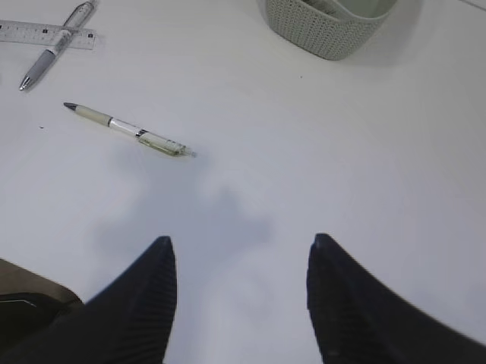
<question>Under 850 millimetres from my fingertips to the basket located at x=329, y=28?</question>
<answer>Yep</answer>
